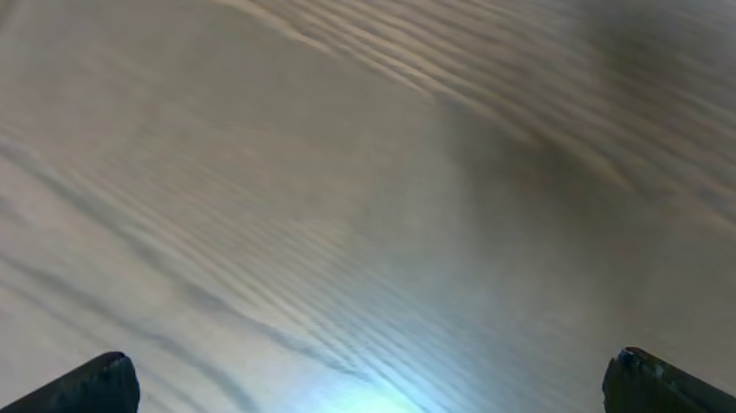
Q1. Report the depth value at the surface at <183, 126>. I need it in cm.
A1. The camera sees the surface at <183, 126> at a depth of 37.7 cm.

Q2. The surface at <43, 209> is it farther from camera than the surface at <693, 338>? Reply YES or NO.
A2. YES.

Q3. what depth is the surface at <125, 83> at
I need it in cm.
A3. The camera sees the surface at <125, 83> at a depth of 39.6 cm.

